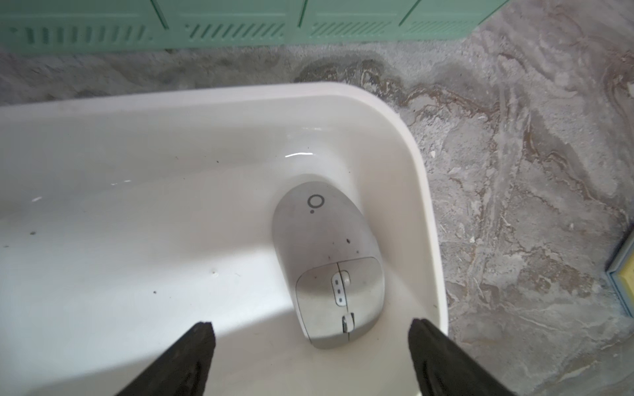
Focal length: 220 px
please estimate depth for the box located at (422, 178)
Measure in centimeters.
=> approx. 11.0 cm
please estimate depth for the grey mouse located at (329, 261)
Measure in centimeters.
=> approx. 12.8 cm
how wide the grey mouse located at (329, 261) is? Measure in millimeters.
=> approx. 61 mm
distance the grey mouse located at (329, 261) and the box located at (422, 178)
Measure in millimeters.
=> approx. 64 mm
